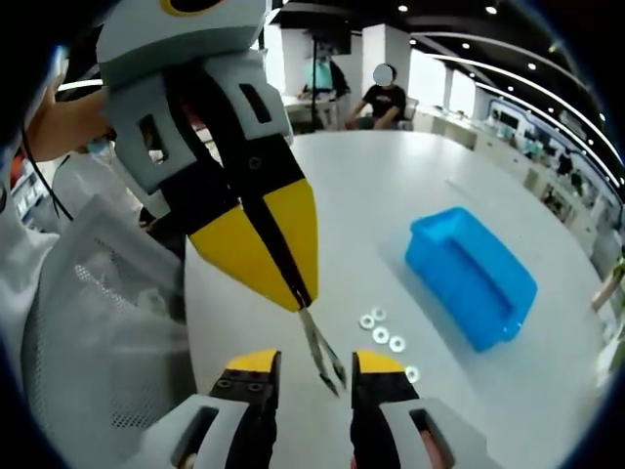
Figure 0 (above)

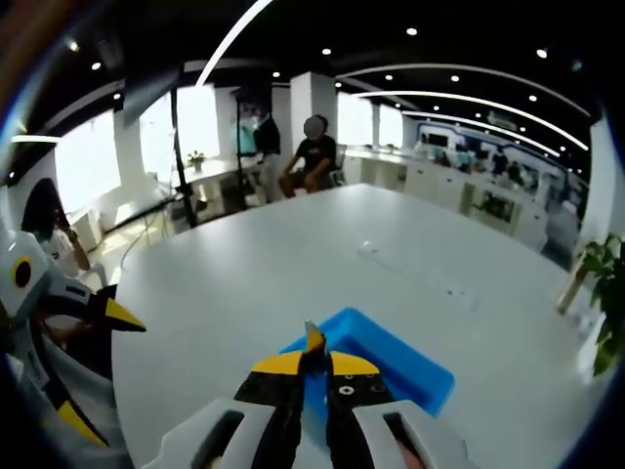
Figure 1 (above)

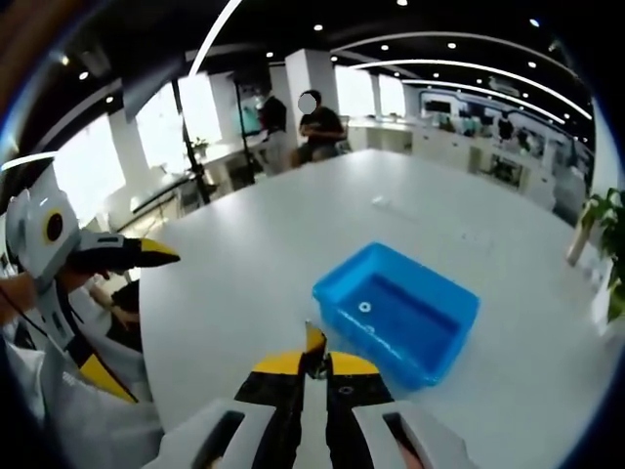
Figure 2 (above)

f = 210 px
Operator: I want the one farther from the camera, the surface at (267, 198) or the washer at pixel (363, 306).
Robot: The surface at (267, 198)
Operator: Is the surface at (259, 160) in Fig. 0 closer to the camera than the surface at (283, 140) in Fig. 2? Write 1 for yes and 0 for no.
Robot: 1
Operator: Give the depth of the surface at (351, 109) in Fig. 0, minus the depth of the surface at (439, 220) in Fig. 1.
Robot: 119.6 cm
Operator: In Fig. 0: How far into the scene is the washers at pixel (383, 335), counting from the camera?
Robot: 18.0 cm
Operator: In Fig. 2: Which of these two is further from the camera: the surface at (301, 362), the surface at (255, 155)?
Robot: The surface at (255, 155)
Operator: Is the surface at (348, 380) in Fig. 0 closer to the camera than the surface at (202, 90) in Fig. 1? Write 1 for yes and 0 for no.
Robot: 1
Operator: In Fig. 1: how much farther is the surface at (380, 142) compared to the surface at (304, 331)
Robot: 434.4 cm
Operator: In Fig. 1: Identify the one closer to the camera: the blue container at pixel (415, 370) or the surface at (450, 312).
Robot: The blue container at pixel (415, 370)
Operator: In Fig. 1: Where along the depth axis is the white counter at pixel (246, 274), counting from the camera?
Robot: 40.6 cm
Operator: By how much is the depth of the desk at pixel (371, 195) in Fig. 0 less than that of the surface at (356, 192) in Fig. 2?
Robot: 20.6 cm
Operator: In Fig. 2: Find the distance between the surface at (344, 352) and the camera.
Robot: 21.6 cm
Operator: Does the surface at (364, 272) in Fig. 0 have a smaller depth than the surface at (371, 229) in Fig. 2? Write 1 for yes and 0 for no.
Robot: 1
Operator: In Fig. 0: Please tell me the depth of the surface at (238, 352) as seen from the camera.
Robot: 16.9 cm
